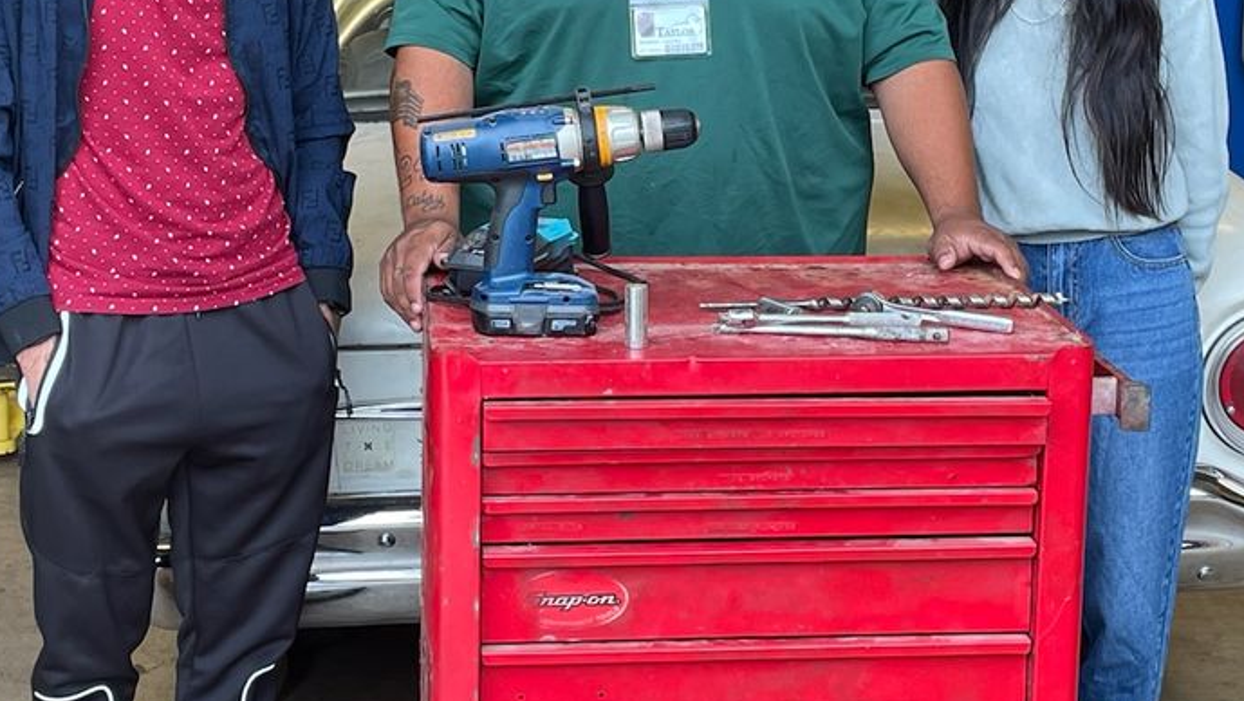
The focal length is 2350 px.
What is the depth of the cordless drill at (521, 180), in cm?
251.4
